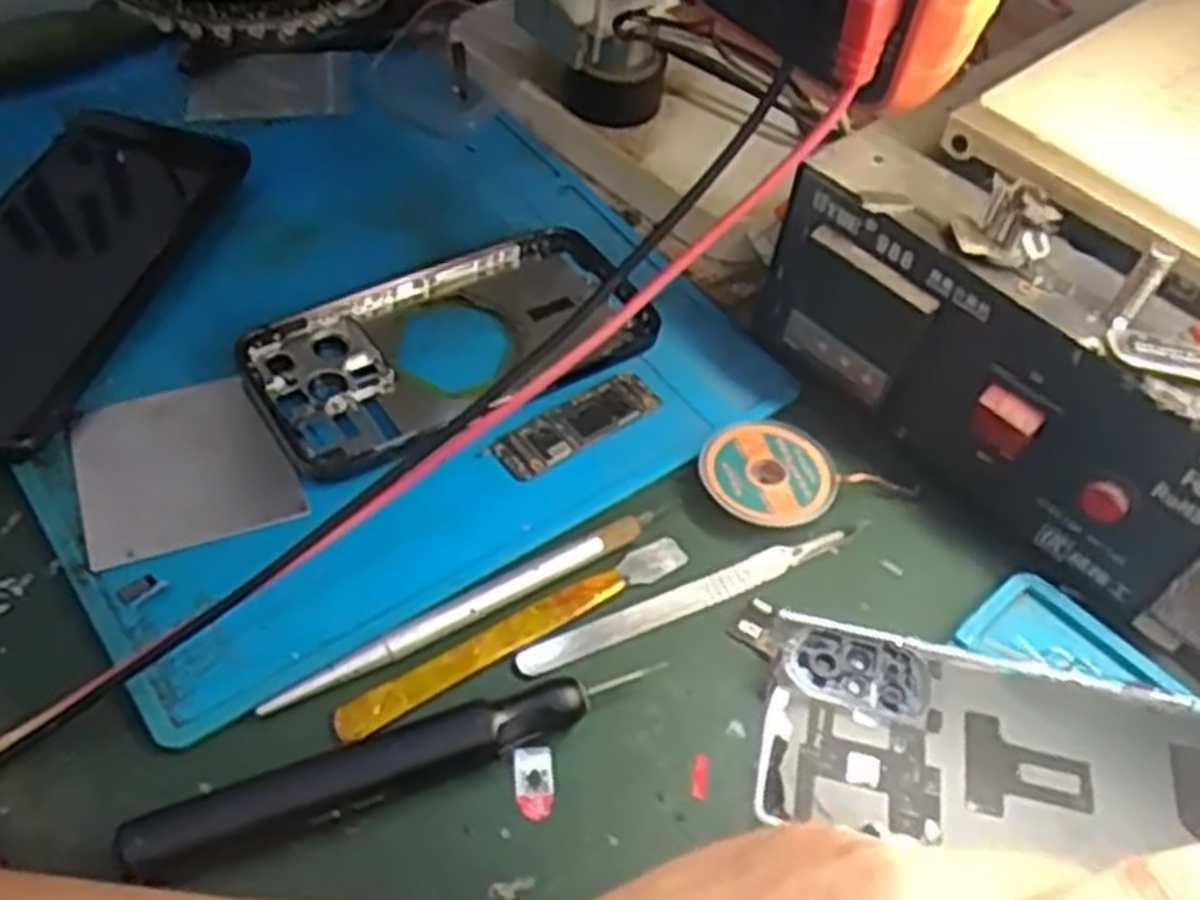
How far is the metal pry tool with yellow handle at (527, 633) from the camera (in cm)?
30.5
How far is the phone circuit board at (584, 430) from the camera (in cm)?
35.5
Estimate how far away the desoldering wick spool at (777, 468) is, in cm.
34.6
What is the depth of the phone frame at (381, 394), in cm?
36.8
